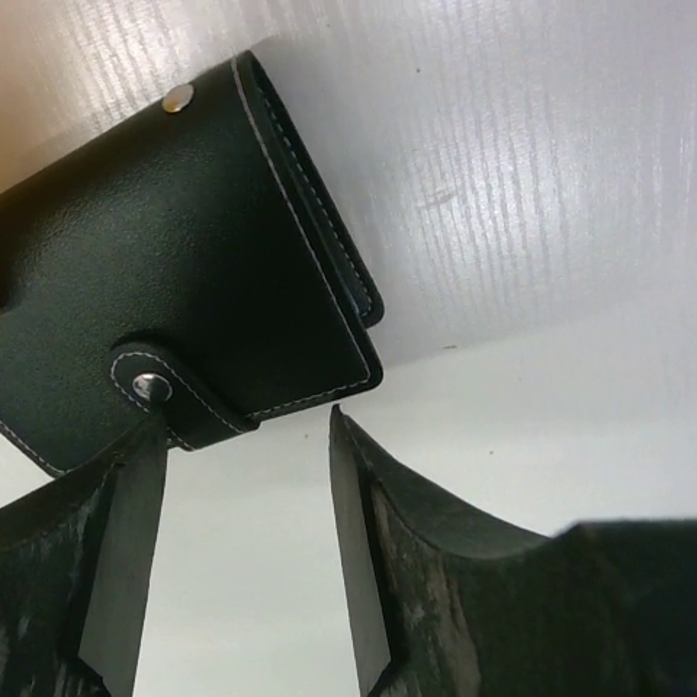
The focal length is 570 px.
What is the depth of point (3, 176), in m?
0.135
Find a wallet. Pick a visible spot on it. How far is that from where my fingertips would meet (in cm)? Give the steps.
Where the fingertips would meet: pixel (246, 427), depth ≈ 14.9 cm
Wallet: pixel (173, 272), depth ≈ 12.4 cm
Forward = object depth - fingertip depth = 12.4 - 14.9 = -2.5 cm
Right of the fingertips ≈ -1.5 cm
Down from the fingertips ≈ -3.7 cm
Distance = sqrt(forward^2 + right^2 + down^2) = sqrt((-2.5)^2 + (-1.5)^2 + (-3.7)^2) = 4.7 cm
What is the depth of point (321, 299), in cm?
12.6
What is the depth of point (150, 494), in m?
0.126
